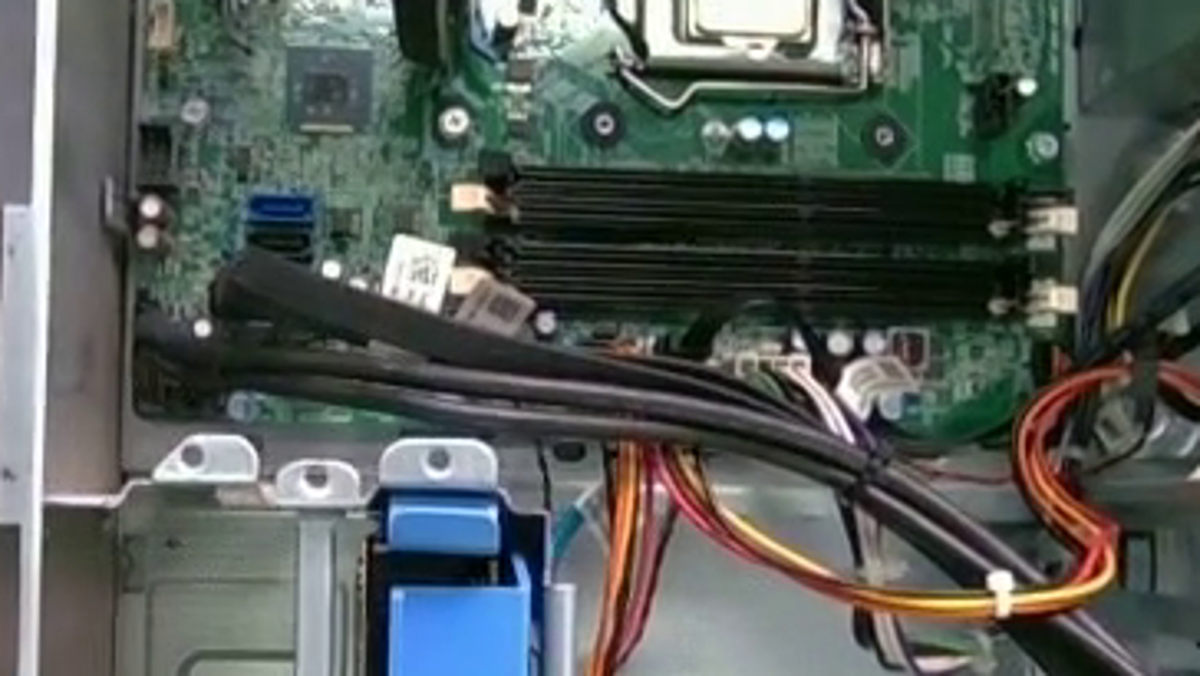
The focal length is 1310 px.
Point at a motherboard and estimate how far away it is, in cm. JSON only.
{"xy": [595, 4], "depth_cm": 34.3}
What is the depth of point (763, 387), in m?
0.285
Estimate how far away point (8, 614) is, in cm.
18.0
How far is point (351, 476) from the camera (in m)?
0.193
